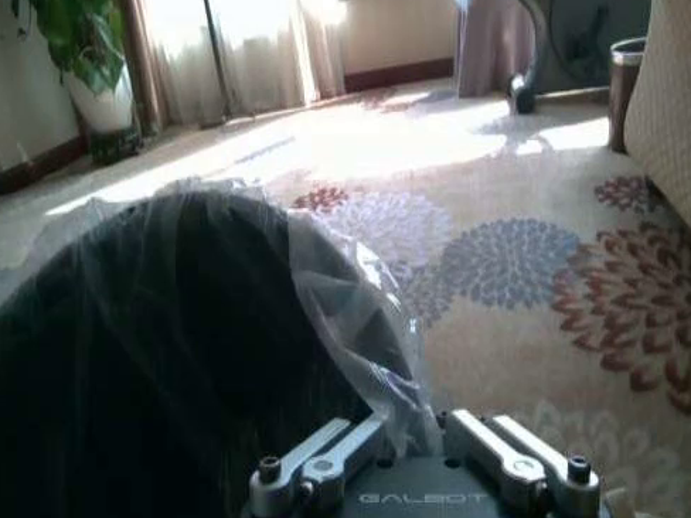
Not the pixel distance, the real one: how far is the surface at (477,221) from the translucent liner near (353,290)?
1214 mm
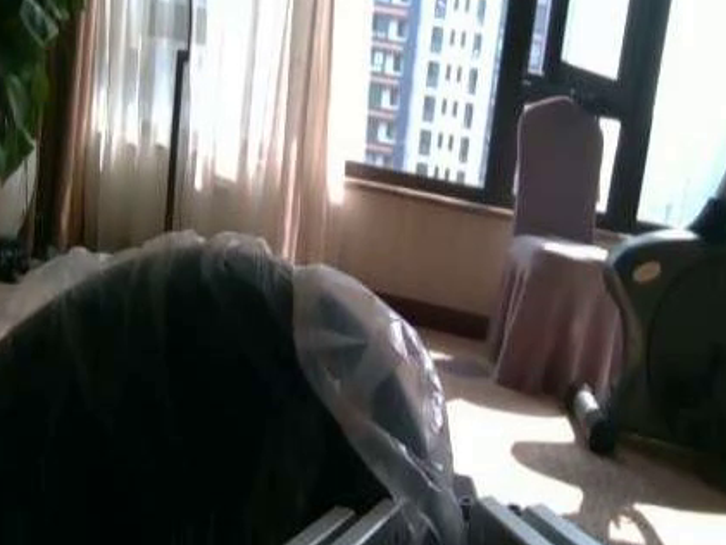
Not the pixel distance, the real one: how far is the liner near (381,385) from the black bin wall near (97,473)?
106 mm
